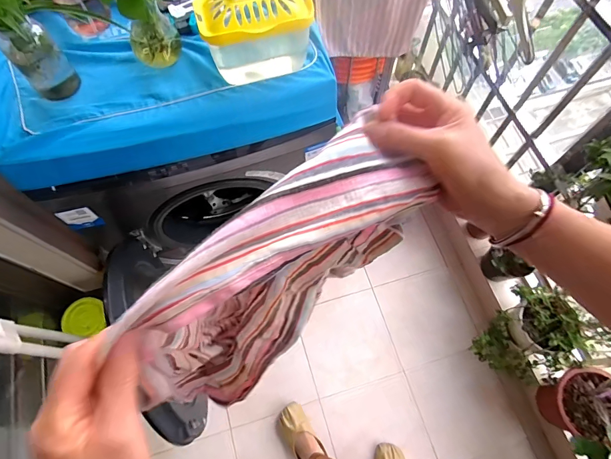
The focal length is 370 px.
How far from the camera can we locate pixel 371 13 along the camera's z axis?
934mm

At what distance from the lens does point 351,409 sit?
3.856 feet

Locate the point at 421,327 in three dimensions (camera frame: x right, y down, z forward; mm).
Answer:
(407, 344, 1307)

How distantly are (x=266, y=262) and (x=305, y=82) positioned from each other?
513mm

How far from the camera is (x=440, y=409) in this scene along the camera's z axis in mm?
1205

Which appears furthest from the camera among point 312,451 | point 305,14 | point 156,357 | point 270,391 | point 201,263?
point 270,391

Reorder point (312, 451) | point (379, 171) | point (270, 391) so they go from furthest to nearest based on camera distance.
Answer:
point (270, 391), point (312, 451), point (379, 171)

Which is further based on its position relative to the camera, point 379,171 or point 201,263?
point 379,171

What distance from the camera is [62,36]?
2.316ft

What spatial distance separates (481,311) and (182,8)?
124.2 centimetres

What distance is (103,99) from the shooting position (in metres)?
0.661

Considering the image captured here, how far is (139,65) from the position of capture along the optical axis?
0.687 meters

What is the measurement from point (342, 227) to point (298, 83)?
1.575ft

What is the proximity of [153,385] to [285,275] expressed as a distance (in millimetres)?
169

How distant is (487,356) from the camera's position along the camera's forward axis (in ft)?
3.851

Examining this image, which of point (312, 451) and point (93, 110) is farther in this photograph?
point (312, 451)

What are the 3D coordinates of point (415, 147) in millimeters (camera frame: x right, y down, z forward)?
(87, -65, 296)

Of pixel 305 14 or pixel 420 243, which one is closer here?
pixel 305 14

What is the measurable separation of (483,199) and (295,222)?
0.150 m

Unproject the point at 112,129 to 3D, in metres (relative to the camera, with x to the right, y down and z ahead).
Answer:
(-0.330, -0.170, 0.638)

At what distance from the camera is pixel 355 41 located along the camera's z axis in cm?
100.6

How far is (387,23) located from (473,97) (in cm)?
46.5

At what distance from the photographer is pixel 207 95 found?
0.650 meters
